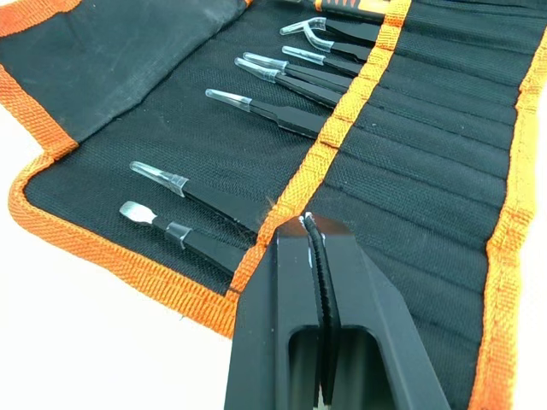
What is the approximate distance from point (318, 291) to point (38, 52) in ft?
0.530

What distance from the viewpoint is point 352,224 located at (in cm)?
11.3

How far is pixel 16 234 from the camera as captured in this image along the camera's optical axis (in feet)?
0.380

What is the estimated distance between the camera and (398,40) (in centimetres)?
16.6

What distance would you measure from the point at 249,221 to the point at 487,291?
0.076 m

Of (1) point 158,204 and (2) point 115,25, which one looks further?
(2) point 115,25

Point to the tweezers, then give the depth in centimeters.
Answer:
(295, 85), 15.1 centimeters

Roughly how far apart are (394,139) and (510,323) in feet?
0.244

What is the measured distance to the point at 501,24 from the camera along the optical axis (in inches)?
6.22

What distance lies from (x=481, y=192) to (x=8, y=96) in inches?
7.13

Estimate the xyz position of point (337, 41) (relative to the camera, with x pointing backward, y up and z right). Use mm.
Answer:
(-177, 87, 34)

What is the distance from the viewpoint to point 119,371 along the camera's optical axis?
0.308ft

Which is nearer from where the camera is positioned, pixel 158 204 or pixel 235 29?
pixel 158 204

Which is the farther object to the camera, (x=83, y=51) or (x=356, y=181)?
(x=83, y=51)

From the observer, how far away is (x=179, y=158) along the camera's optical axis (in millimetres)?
130

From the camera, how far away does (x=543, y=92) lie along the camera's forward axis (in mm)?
142

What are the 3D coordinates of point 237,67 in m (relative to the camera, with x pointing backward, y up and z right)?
(-0.165, 0.068, -0.018)

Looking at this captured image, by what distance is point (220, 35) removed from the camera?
0.183m
